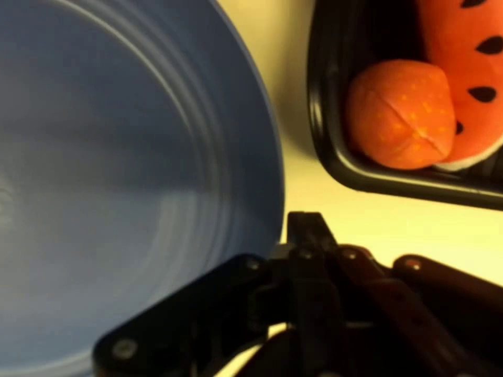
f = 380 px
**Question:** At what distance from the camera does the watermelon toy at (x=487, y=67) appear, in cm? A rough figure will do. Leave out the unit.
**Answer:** 17

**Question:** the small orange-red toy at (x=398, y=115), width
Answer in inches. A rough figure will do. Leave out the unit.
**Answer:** 2

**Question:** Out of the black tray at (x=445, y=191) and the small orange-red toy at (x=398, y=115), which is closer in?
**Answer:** small orange-red toy

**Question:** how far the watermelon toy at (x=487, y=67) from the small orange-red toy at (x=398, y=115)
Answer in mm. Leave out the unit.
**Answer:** 50

